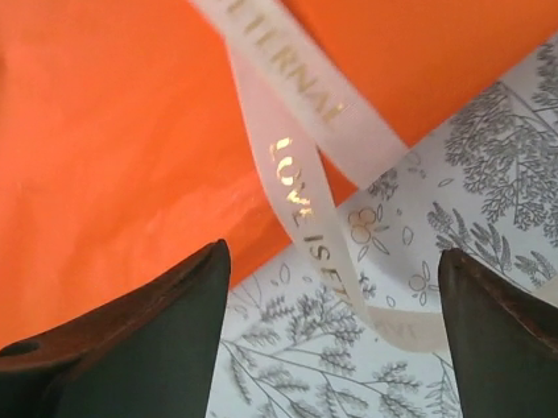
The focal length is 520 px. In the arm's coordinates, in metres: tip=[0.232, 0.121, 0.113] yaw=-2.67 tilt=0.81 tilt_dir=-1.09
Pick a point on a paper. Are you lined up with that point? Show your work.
Paper: at (73, 114)
Spot straight below the gripper: (336, 231)
Offset right in the image ≈ -0.109 m
Offset up in the image ≈ 0.046 m
Image right, in the arm's axes = (cos(yaw), sin(yaw)) = (cos(-2.67), sin(-2.67)) = (-0.891, -0.454)
Image up, in the arm's axes = (-sin(yaw), cos(yaw)) = (0.454, -0.891)
Move = offset right × image right + offset up × image up = -0.109 × (-0.891, -0.454) + 0.046 × (0.454, -0.891) = (0.118, 0.009) m
Target = tip + move = (0.232, 0.121) + (0.118, 0.009) = (0.350, 0.130) m
Distance to move = √(0.118² + 0.009²) = 0.118 m
Lined up (within 0.02 m)? 0.118 ≥ 0.02, so no
